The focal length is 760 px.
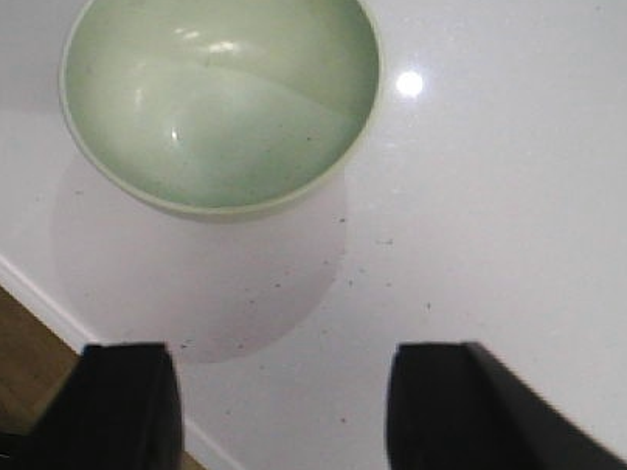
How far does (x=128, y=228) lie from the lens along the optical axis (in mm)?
346

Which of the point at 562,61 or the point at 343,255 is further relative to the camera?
the point at 562,61

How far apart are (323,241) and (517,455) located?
0.859 feet

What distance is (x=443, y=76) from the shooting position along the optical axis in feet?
1.254

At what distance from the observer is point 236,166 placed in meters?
0.347

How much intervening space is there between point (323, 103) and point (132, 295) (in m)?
0.121

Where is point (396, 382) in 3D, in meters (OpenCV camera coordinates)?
(0.011, 0.020, 0.108)

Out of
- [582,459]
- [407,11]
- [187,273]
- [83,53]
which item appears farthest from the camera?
[407,11]

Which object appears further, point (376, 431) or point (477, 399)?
point (376, 431)

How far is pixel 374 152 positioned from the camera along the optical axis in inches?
14.37

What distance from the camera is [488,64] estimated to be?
15.20 inches

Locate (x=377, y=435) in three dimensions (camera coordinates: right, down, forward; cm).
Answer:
(2.6, 8.1, 32.0)

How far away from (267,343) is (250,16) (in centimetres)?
15.0

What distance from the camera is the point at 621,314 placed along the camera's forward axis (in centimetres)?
34.3

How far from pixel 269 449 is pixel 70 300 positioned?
0.107 metres

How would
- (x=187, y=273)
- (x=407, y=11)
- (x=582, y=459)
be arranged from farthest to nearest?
(x=407, y=11), (x=187, y=273), (x=582, y=459)

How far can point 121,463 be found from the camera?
84mm

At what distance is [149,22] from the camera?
33.9cm

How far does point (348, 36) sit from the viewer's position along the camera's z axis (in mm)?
326

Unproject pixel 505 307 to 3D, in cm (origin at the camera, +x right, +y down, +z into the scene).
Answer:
(8.3, 3.1, 34.1)

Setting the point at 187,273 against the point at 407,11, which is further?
the point at 407,11

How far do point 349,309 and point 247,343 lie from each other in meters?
0.047

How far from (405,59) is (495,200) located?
8.5 centimetres
